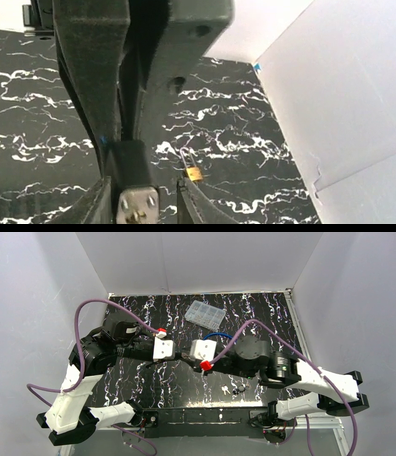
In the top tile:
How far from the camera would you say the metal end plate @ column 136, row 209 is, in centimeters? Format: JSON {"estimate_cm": 14.0}
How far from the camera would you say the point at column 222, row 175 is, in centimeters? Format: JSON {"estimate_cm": 75.2}
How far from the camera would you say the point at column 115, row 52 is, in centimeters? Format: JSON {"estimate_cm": 12.1}
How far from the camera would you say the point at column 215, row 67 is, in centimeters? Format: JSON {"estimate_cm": 94.5}
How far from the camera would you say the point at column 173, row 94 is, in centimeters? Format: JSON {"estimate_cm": 15.3}
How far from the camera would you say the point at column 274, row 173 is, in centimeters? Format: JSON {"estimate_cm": 83.8}
